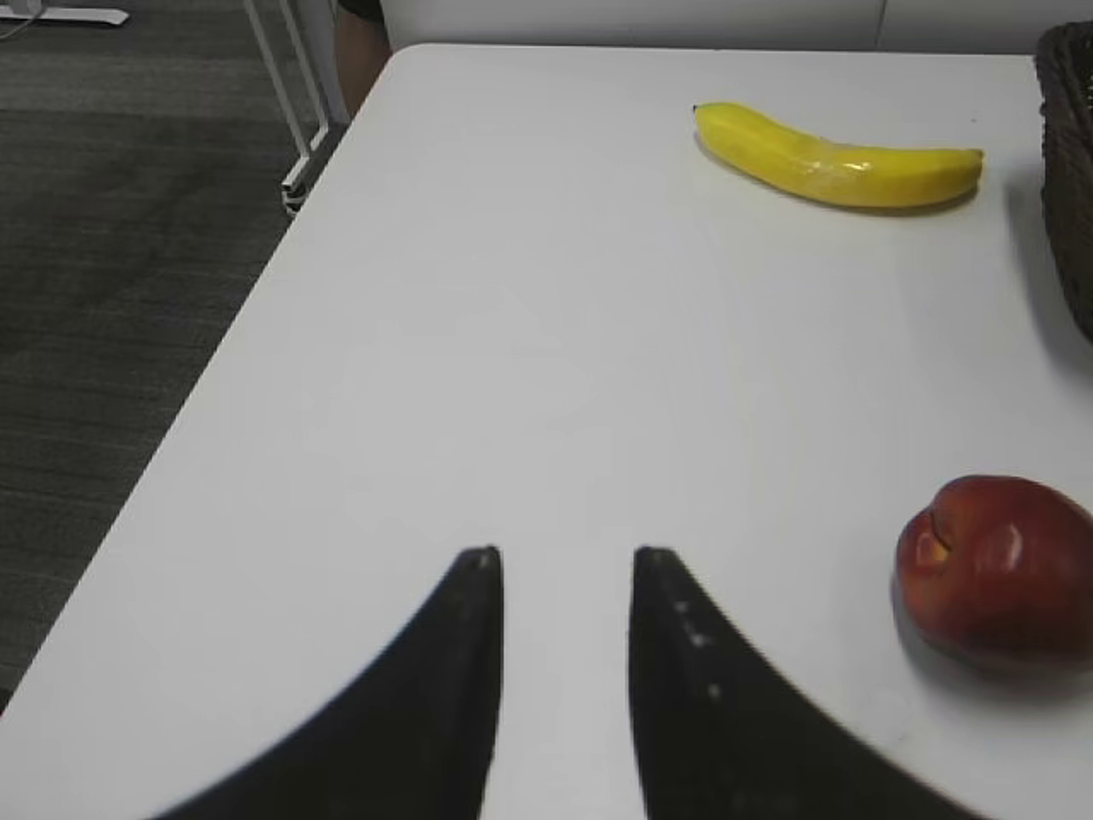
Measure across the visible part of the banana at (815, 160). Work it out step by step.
Real size ≈ 15.8 cm
Edge pixels: (696, 138), (973, 191)
Size in pixels = sqrt((973 - 696)^2 + (191 - 138)^2) = 282 px
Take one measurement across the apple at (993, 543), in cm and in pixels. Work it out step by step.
Real size ≈ 6.5 cm
Edge pixels: (993, 475), (993, 667)
Size in pixels = 667 - 475 = 192 px
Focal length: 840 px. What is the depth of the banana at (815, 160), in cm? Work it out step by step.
Depth = focal length * real size / size in pixels = 840 * 15.8 / 282 = 47.1 cm
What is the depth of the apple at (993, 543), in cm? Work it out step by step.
Depth = focal length * real size / size in pixels = 840 * 6.5 / 192 = 28.4 cm
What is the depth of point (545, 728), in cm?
31.8
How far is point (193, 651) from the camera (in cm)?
35.3
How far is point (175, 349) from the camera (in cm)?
148.2
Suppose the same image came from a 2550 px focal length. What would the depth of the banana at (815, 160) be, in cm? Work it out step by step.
Depth = focal length * real size / size in pixels = 2550 * 15.8 / 282 = 142.9 cm
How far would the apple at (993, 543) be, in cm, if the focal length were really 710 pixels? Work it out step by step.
Depth = focal length * real size / size in pixels = 710 * 6.5 / 192 = 24.0 cm
